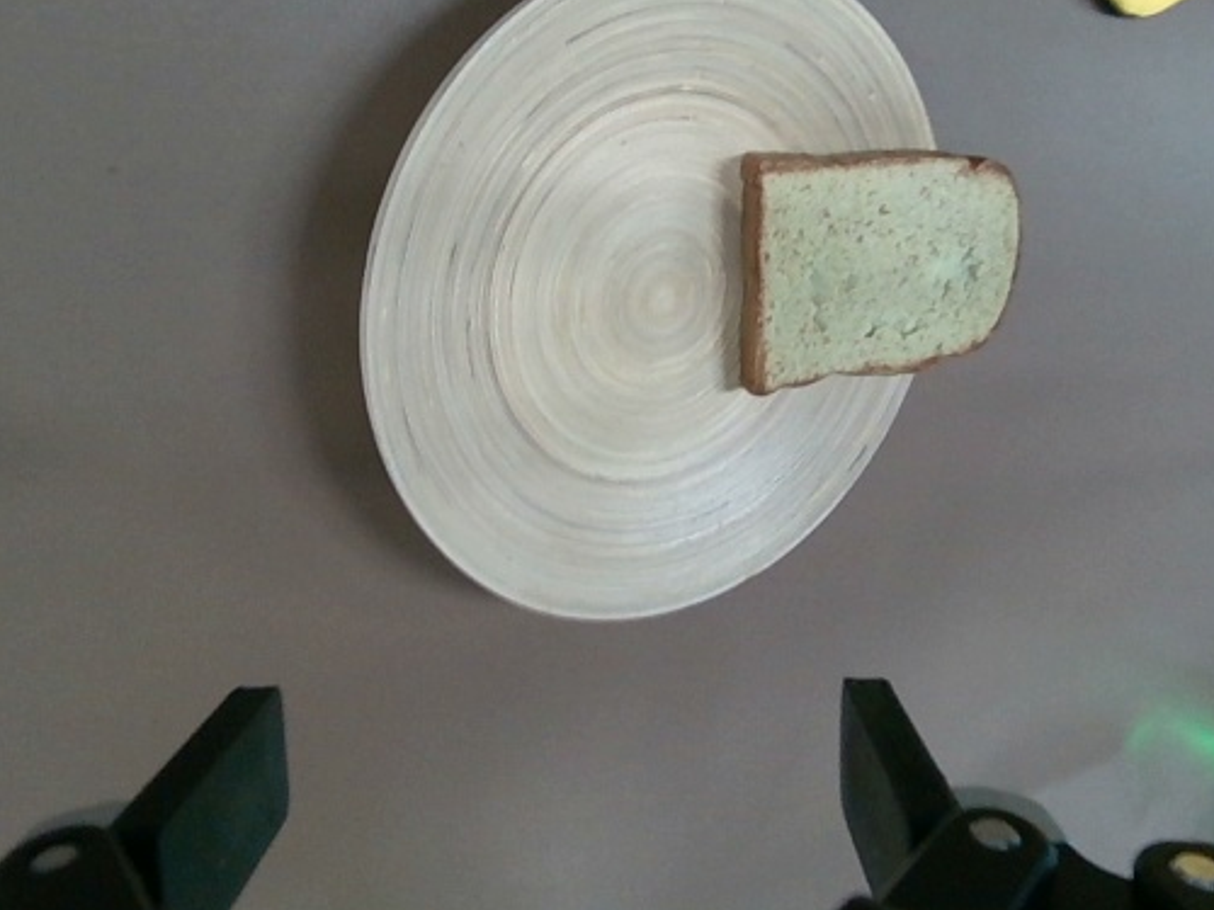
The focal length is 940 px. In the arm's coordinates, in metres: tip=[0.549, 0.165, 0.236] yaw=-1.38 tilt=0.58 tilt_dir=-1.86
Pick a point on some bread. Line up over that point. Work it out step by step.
Bread: pixel (880, 256)
Where the gripper would land: (280, 331)
Gap right in the image ≈ 0.269 m
Gap up in the image ≈ -0.001 m
Image right, in the arm's axes = (cos(yaw), sin(yaw)) = (cos(-1.38), sin(-1.38)) = (0.190, -0.982)
Image up, in the arm's axes = (-sin(yaw), cos(yaw)) = (0.982, 0.190)
Move = gap right × image right + gap up × image up = 0.269 × (0.190, -0.982) + (-0.001) × (0.982, 0.190) = (0.050, -0.264) m
New position = tip + move = (0.549, 0.165) + (0.050, -0.264) = (0.599, -0.099) m
Distance to move = √(0.050² + (-0.264)²) = 0.269 m
Lined up already (within 0.02 m)? 0.269 ≥ 0.02, so no
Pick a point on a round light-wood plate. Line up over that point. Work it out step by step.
Round light-wood plate: pixel (574, 442)
Where the gripper would land: (280, 331)
Gap right in the image ≈ 0.116 m
Gap up in the image ≈ -0.072 m
Image right, in the arm's axes = (cos(yaw), sin(yaw)) = (cos(-1.38), sin(-1.38)) = (0.190, -0.982)
Image up, in the arm's axes = (-sin(yaw), cos(yaw)) = (0.982, 0.190)
Move = gap right × image right + gap up × image up = 0.116 × (0.190, -0.982) + (-0.072) × (0.982, 0.190) = (-0.049, -0.128) m
New position = tip + move = (0.549, 0.165) + (-0.049, -0.128) = (0.500, 0.037) m
Distance to move = √((-0.049)² + (-0.128)²) = 0.137 m
Lined up already (within 0.02 m)? 0.137 ≥ 0.02, so no
